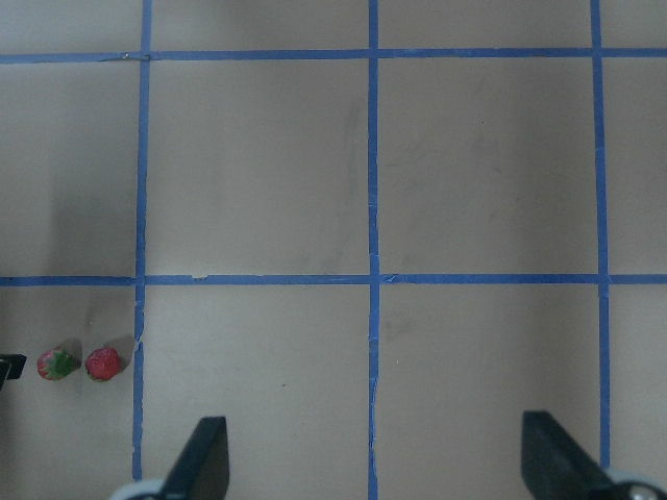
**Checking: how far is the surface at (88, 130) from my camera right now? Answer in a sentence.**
The surface at (88, 130) sits 507 mm from the camera.

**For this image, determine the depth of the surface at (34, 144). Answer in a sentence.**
In camera coordinates, the surface at (34, 144) has a depth of 507 mm.

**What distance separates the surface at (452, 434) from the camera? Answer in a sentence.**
The estimated depth of the surface at (452, 434) from the camera is 492 mm.

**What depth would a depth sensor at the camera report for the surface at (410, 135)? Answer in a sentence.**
Along the camera's viewing axis, the surface at (410, 135) is 504 mm out.

